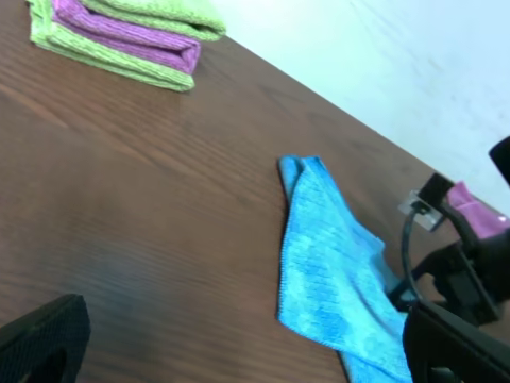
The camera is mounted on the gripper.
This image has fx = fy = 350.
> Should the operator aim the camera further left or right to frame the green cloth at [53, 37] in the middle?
left
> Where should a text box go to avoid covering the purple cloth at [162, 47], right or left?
right
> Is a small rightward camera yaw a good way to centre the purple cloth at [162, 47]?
no
